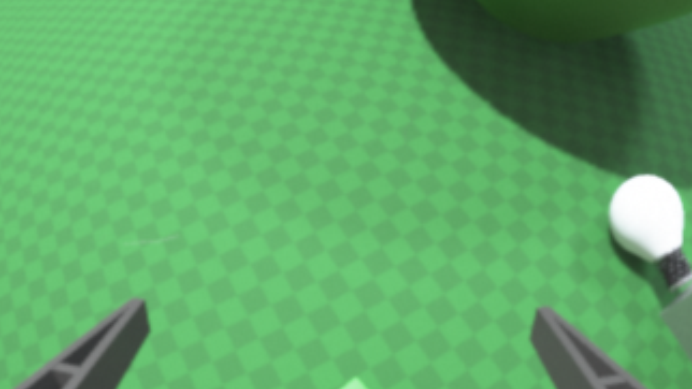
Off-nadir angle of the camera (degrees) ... 33
